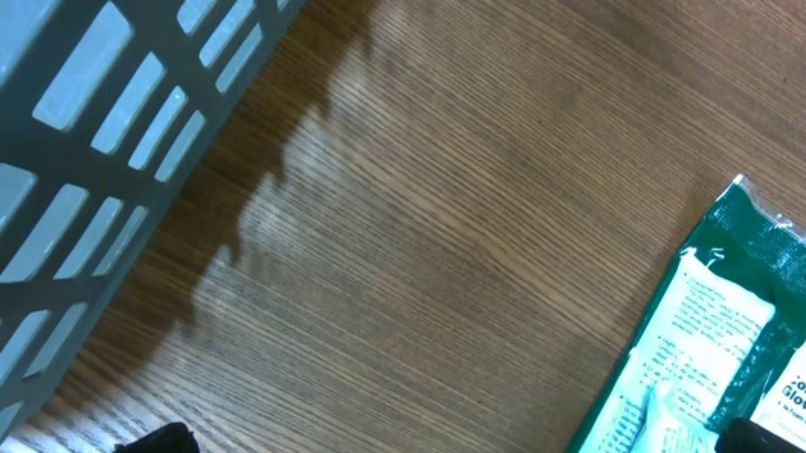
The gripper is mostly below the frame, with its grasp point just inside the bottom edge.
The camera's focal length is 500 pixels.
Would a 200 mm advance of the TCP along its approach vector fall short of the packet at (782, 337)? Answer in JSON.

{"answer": false}

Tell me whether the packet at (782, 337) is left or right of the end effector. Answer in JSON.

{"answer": "right"}

